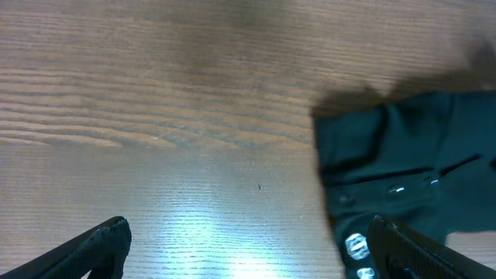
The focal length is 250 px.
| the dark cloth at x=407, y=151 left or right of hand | Right |
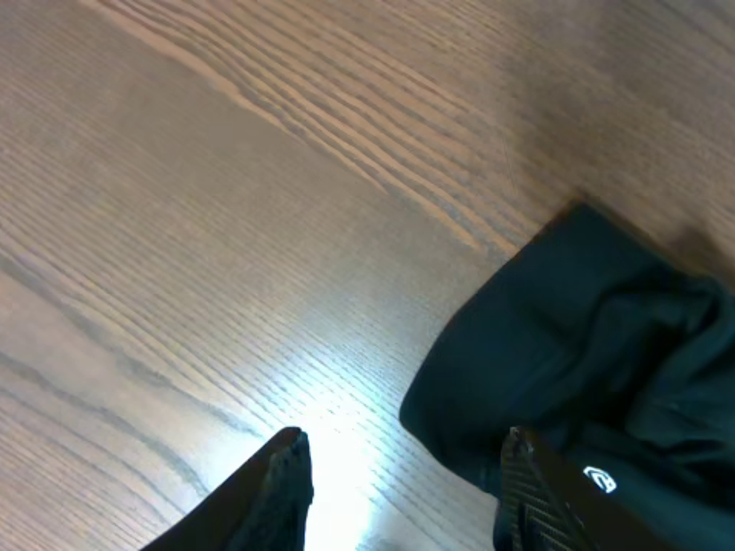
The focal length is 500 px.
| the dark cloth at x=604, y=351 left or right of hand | Right |
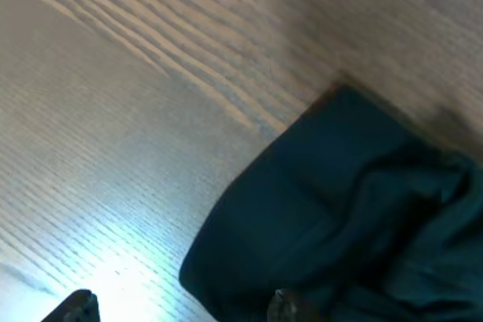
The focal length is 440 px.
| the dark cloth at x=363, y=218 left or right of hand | Right |
